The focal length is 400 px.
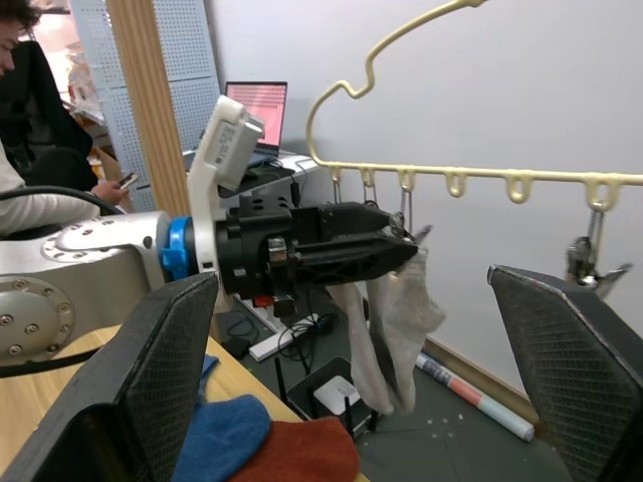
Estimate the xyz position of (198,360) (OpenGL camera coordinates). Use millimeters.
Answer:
(-28, -28, -89)

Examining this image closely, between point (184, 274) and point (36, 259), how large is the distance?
0.071 meters

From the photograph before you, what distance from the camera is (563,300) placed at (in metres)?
0.076

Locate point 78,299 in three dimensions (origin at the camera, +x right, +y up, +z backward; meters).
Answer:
(-0.123, -0.031, -0.197)

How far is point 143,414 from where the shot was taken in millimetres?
63

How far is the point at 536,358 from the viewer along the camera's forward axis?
84 millimetres

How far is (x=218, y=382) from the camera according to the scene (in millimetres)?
438

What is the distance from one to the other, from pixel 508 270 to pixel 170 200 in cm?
58.4

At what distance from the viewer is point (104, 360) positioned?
6.4 centimetres

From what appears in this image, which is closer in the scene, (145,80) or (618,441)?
(618,441)

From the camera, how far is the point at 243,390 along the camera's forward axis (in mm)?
430

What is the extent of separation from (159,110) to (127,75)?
0.057 metres

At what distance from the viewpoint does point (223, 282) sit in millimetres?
215

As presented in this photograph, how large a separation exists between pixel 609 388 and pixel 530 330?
0.023 m

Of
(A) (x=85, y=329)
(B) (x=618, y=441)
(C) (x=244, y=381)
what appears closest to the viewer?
(B) (x=618, y=441)

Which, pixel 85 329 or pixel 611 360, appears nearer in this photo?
pixel 611 360

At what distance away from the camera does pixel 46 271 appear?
0.187 meters

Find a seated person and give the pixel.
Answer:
(45,209)
